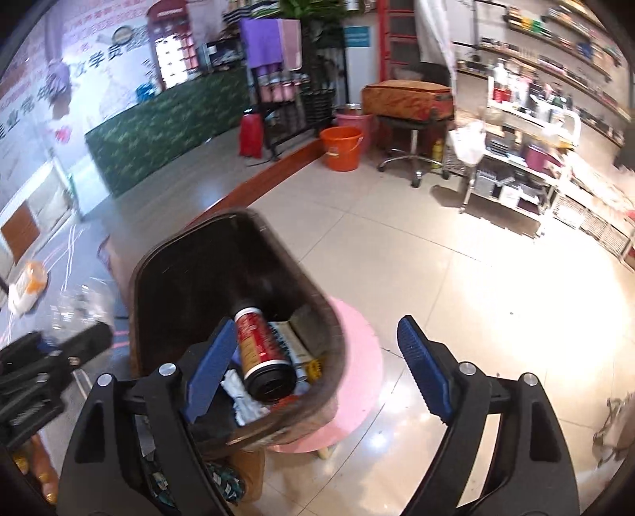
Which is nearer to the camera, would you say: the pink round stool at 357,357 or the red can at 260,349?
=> the red can
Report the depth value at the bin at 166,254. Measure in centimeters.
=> 30.6 cm
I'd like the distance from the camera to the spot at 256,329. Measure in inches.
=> 15.8 in
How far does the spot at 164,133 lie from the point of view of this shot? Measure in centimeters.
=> 178.4 cm
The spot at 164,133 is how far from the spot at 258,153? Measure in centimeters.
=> 118.8 cm
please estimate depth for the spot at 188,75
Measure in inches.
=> 74.1 in
